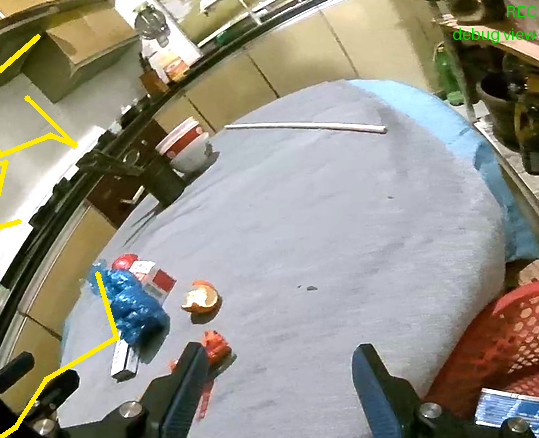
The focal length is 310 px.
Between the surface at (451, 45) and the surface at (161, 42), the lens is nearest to the surface at (451, 45).
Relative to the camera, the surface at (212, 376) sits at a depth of 27.2cm.
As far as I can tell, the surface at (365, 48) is 133.3cm from the camera.
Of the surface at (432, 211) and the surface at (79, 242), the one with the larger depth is the surface at (79, 242).
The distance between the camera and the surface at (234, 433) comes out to 21.3cm.
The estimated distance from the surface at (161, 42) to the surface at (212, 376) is 229.0cm.
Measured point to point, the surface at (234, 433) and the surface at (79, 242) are 83.8cm apart.
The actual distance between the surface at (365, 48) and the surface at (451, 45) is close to 64.9cm.
